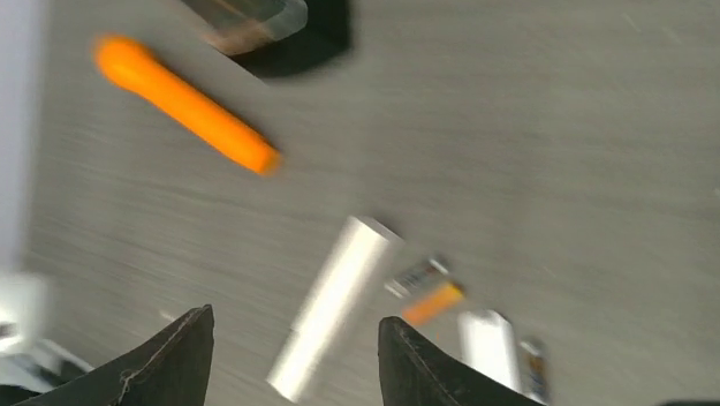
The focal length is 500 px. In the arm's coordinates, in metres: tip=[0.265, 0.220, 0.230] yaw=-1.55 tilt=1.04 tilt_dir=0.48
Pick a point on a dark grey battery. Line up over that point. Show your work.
Dark grey battery: pixel (419, 273)
Going straight down, the gripper lands at: (496, 294)
Offset right in the picture: about -0.053 m
Offset up in the picture: about 0.013 m
Picture right, in the arm's axes = (cos(yaw), sin(yaw)) = (cos(-1.55), sin(-1.55)) = (0.021, -1.000)
Picture up, in the arm's axes = (-sin(yaw), cos(yaw)) = (1.000, 0.021)
Move = offset right * picture right + offset up * picture up = -0.053 * (0.021, -1.000) + 0.013 * (1.000, 0.021) = (0.012, 0.053) m
New position = tip + move = (0.265, 0.220) + (0.012, 0.053) = (0.277, 0.273) m
Length of the move = sqrt(0.012^2 + 0.053^2) = 0.054 m
Lined up before moving (within 0.02 m)? 0.054 >= 0.02, so no
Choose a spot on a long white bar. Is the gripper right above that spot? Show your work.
Long white bar: pixel (331, 306)
Going straight down, the gripper lands at: (496, 294)
Offset right in the picture: about -0.109 m
Offset up in the picture: about -0.011 m
Picture right, in the arm's axes = (cos(yaw), sin(yaw)) = (cos(-1.55), sin(-1.55)) = (0.021, -1.000)
Picture up, in the arm's axes = (-sin(yaw), cos(yaw)) = (1.000, 0.021)
Move = offset right * picture right + offset up * picture up = -0.109 * (0.021, -1.000) + (-0.011) * (1.000, 0.021) = (-0.013, 0.109) m
New position = tip + move = (0.265, 0.220) + (-0.013, 0.109) = (0.252, 0.329) m
Length of the move = sqrt((-0.013)^2 + 0.109^2) = 0.110 m
Lined up (within 0.02 m)? 0.110 >= 0.02, so no
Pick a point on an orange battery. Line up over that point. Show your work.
Orange battery: pixel (436, 301)
Going straight down, the gripper lands at: (496, 294)
Offset right in the picture: about -0.039 m
Offset up in the picture: about -0.006 m
Picture right, in the arm's axes = (cos(yaw), sin(yaw)) = (cos(-1.55), sin(-1.55)) = (0.021, -1.000)
Picture up, in the arm's axes = (-sin(yaw), cos(yaw)) = (1.000, 0.021)
Move = offset right * picture right + offset up * picture up = -0.039 * (0.021, -1.000) + (-0.006) * (1.000, 0.021) = (-0.007, 0.039) m
New position = tip + move = (0.265, 0.220) + (-0.007, 0.039) = (0.258, 0.259) m
Length of the move = sqrt((-0.007)^2 + 0.039^2) = 0.040 m
Lined up before moving (within 0.02 m)? 0.040 >= 0.02, so no
